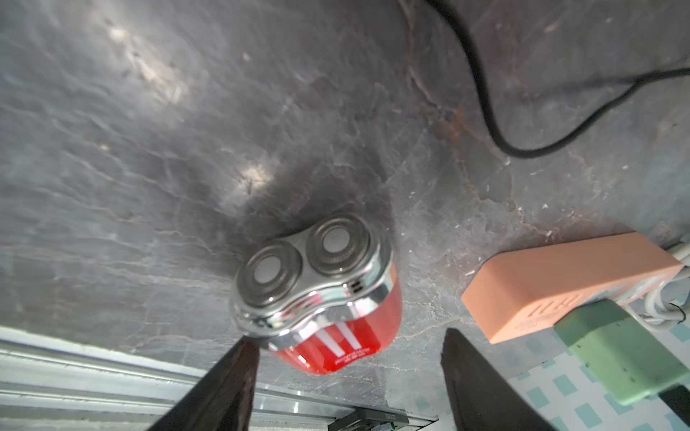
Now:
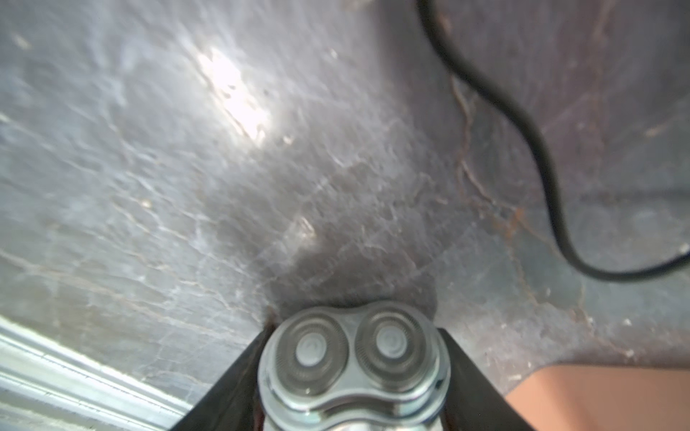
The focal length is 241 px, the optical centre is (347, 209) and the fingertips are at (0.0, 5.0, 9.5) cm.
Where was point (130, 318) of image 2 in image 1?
[107, 284]
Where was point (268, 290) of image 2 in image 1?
[250, 227]
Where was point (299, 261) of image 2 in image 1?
[276, 191]
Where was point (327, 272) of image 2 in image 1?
[304, 198]
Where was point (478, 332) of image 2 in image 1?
[438, 235]
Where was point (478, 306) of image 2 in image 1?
[436, 210]
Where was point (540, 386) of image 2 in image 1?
[488, 273]
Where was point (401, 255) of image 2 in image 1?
[368, 171]
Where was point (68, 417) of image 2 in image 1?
[53, 415]
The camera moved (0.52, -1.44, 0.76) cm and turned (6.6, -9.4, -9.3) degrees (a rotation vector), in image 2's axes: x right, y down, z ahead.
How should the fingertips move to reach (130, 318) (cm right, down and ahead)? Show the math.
Match in image 1: (107, 284)
Lens distortion: small
Corrected for the turn = (107, 284) rotated by (-6.6, 9.4, 9.3) degrees = (160, 270)
Shift in y = 270 - 318 = -48 px
Pixels from centre = 270 - 209 = 61 px
Depth = (focal length * move down - pixels from centre * move ahead) / shift = (241 * (-1.44) - 61 * 0.76) / (-48) = (-347.04 - 46.36) / (-48) = -393.4 / (-48) = 8.2 cm
Right of the camera ≈ -7.4 cm
Down from the camera ≈ 3.5 cm
From the fingertips = (right, down, depth) - fingertips = (-7.4, 3.5, 8.2) - (0.0, 5.0, 9.5) = (-7.4, -1.5, -1.3) cm
Would the fingertips close on that exact spot? no
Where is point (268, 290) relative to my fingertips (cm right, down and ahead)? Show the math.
Match in image 1: (250, 227)
Lens distortion: small
Corrected for the turn = (250, 227) rotated by (-6.6, 9.4, 9.3) degrees = (289, 241)
Shift in y = 241 - 290 = -49 px
Pixels from centre = 241 - 209 = 32 px
Depth = (focal length * move down - pixels from centre * move ahead) / shift = (241 * (-1.44) - 32 * 0.76) / (-49) = (-347.04 - 24.32) / (-49) = -371.36 / (-49) = 7.6 cm
Right of the camera = (x - centre x) * depth / focal length = (268 - 347) * 7.6 / 241 = -2.5 cm
Down from the camera = (y - centre y) * depth / focal length = (290 - 209) * 7.6 / 241 = 2.6 cm
From the fingertips = (right, down, depth) - fingertips = (-2.5, 2.6, 7.6) - (0.0, 5.0, 9.5) = (-2.5, -2.4, -1.9) cm
Would the fingertips close on that exact spot? no
